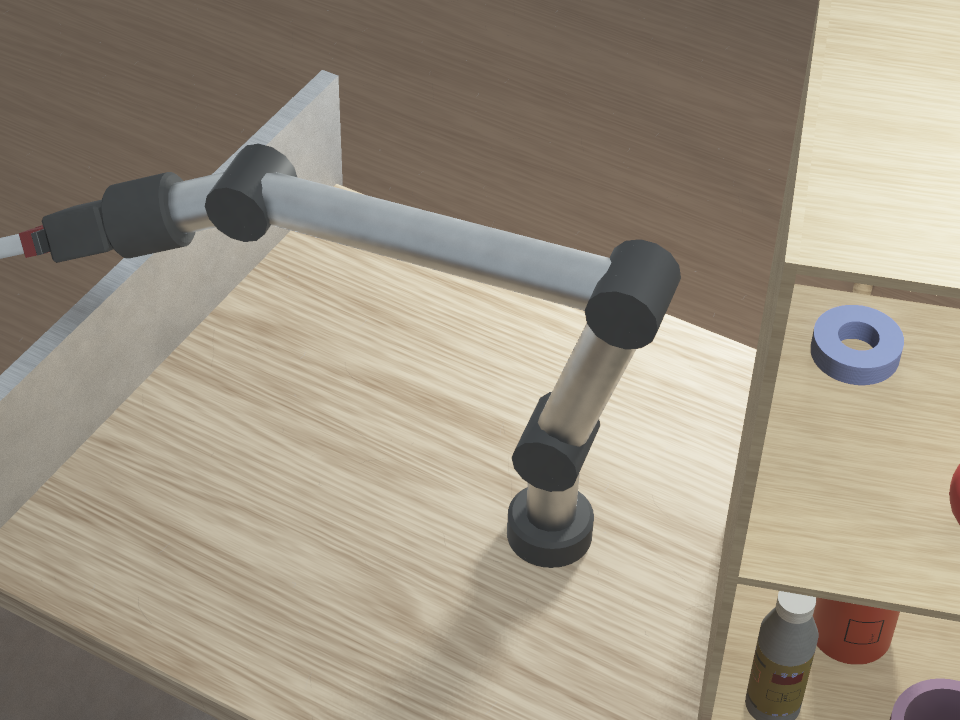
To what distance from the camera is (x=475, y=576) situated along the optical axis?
5.555 feet

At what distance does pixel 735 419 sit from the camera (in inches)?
72.22

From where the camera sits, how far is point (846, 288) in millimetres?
2902

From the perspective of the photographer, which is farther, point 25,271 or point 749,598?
point 25,271

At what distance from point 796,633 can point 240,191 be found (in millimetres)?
590

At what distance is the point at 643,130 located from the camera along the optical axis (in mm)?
3162

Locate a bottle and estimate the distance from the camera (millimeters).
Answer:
(782, 659), 1513 millimeters

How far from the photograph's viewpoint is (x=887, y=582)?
131.6 centimetres

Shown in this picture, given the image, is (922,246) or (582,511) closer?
(922,246)

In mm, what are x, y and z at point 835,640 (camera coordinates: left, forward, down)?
(-301, 1604, 237)

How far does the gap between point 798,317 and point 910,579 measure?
26.5 centimetres

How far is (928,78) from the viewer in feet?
4.05

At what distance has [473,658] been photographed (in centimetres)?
163.1

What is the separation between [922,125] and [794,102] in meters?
2.06

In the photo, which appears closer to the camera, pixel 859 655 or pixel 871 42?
pixel 871 42

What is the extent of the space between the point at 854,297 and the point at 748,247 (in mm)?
1455

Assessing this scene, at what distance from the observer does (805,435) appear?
141.1 centimetres

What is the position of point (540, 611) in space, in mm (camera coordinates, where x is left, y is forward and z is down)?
(-53, 1667, 221)
